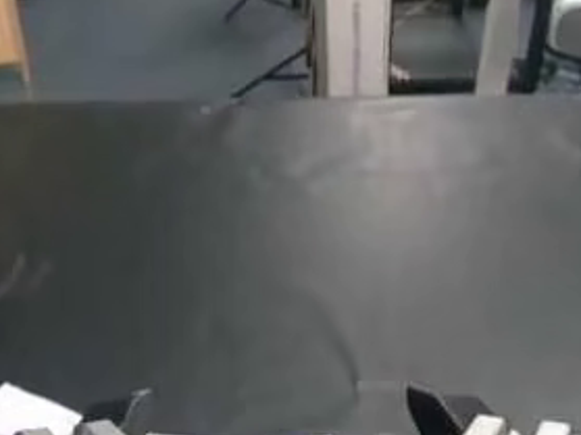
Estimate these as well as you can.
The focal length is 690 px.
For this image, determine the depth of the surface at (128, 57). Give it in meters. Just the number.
2.91
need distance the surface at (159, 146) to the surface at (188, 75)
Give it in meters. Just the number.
2.31
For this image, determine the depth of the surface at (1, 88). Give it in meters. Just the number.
2.64
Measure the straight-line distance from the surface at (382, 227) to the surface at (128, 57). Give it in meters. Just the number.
2.70
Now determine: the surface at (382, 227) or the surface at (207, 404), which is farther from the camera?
surface at (382, 227)
